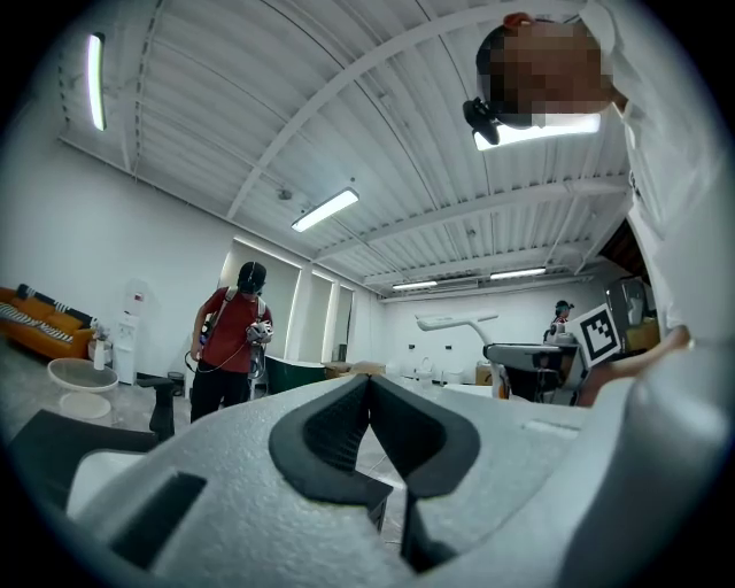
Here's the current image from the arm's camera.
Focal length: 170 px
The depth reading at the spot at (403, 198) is 7.0 ft.
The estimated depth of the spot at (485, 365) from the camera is 11.0 ft.
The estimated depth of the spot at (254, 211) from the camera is 8.2 ft.
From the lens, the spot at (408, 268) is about 13.8 ft away.
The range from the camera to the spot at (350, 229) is 9.6 ft.
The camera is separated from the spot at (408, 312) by 16.4 ft.
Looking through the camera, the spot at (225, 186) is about 6.2 ft away.
